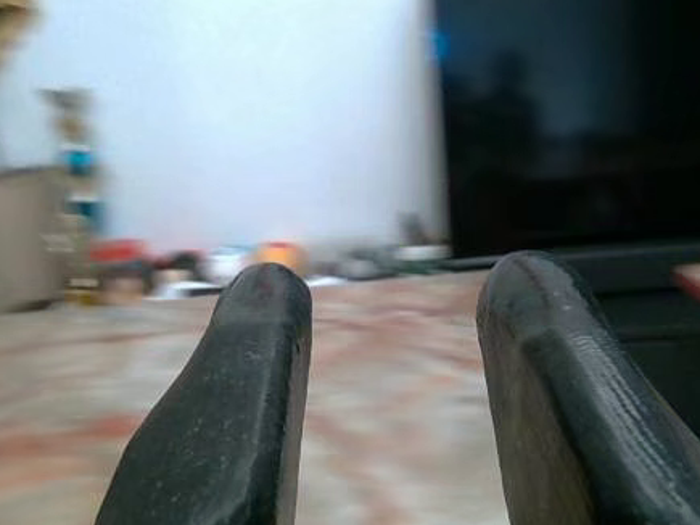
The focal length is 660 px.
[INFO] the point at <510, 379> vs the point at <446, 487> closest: the point at <510, 379>
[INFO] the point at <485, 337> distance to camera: 103 mm
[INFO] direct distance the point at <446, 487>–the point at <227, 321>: 341 mm
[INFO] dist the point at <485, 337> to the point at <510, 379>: 19 mm
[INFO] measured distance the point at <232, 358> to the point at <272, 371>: 5 mm
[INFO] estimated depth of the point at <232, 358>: 70 mm
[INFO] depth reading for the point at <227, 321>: 78 mm
